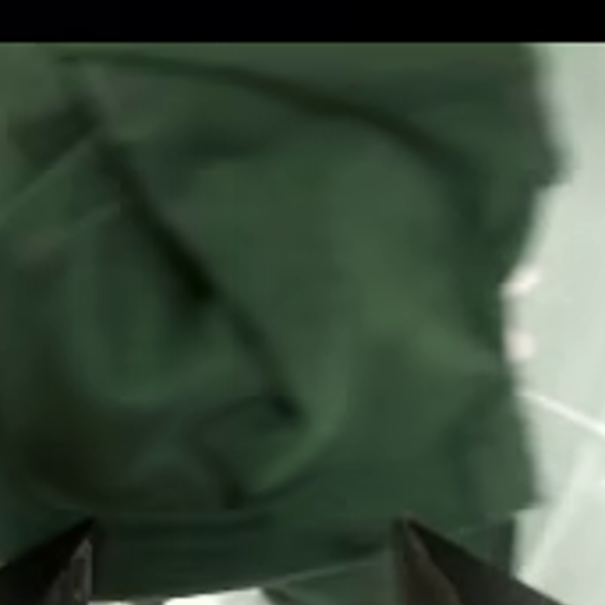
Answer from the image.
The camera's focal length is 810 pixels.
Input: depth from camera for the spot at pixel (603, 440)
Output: 22.2 cm
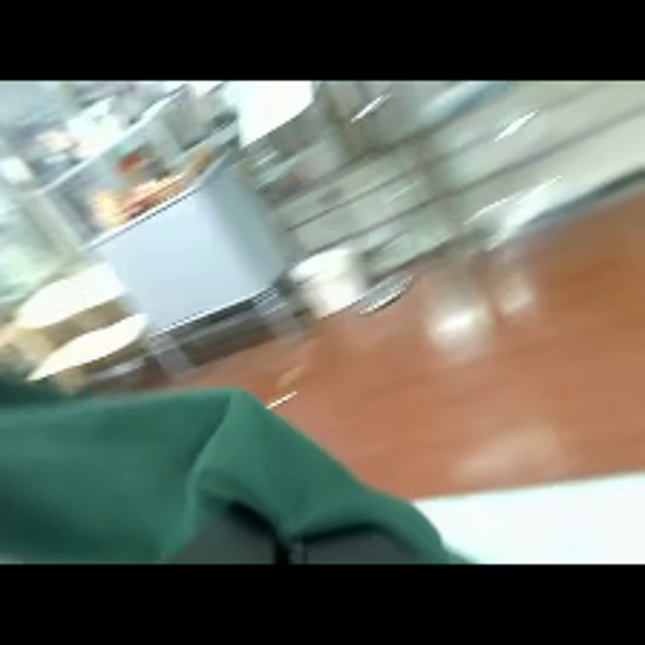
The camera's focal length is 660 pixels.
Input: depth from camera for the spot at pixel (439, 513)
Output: 79.2 cm
